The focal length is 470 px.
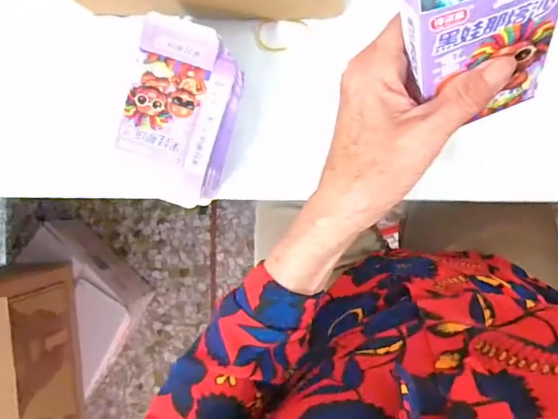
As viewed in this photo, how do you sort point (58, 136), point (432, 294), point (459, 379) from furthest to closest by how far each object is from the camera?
point (58, 136) → point (432, 294) → point (459, 379)

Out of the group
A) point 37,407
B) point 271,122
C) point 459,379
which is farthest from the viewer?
point 37,407

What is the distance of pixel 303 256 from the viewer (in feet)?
0.876

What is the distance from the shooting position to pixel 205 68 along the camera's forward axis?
1.346 feet

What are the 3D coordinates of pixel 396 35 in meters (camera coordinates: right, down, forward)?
(0.058, -0.086, 0.235)

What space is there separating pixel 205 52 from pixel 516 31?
26.1 cm

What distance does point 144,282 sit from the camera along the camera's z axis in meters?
1.123

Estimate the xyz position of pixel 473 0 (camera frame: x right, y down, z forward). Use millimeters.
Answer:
(84, -90, 204)

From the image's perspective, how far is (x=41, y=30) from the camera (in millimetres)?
607

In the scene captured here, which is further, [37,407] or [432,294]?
[37,407]

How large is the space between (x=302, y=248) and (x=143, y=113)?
0.223 m

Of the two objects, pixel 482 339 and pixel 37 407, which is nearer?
pixel 482 339

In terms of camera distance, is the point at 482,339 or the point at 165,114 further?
the point at 165,114

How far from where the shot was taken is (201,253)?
1136 mm

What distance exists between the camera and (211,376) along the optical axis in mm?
286

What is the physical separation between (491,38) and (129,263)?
1025 mm

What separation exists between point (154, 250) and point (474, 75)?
3.268 ft

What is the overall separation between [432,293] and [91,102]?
50.2 cm

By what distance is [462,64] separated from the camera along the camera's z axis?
234 millimetres

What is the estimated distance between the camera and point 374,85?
0.772 feet

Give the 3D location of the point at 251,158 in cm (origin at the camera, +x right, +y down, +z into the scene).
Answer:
(-2.7, -5.0, 46.8)

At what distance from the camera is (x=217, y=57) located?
0.411 meters
